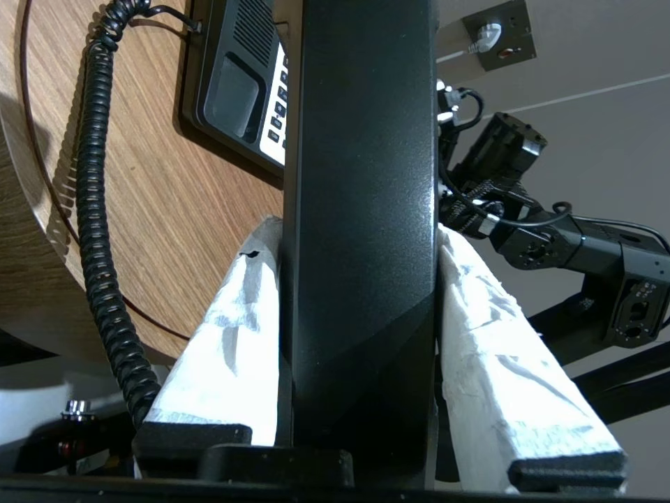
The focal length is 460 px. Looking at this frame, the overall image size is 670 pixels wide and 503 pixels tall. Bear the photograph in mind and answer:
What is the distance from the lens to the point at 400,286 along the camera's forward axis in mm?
116

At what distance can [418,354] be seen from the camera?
0.377 feet

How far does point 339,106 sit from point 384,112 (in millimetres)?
12

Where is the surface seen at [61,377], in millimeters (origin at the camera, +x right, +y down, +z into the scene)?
(-342, 158, 545)

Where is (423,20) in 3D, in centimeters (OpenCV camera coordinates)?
(2.4, -6.3, 12.4)

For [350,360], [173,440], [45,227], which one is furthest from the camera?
[45,227]

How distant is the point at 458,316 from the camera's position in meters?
0.102

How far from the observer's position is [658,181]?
32.63 inches

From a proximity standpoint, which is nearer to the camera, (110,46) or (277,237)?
(277,237)

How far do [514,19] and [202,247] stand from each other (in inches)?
24.57

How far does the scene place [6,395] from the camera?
48.5 centimetres

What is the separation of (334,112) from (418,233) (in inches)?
1.53

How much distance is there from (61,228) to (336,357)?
21.6 cm

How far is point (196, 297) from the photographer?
0.342 m

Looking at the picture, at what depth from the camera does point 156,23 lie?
0.334 meters

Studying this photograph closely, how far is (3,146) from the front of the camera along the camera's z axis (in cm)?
23.2

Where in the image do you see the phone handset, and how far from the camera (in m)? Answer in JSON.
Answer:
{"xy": [360, 209], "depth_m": 0.117}

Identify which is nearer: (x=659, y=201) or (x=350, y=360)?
(x=350, y=360)
